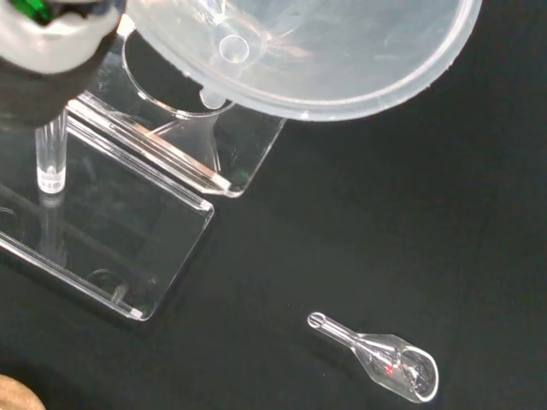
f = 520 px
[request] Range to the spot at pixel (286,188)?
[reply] 41.5 centimeters
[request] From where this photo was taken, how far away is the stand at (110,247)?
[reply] 34.7 centimeters
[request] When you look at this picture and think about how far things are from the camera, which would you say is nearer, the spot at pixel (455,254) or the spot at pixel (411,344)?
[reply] The spot at pixel (411,344)
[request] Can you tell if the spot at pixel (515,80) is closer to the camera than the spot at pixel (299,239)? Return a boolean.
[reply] False
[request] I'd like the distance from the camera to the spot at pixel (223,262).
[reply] 37.2 centimeters
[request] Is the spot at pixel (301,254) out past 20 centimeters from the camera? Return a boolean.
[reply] True
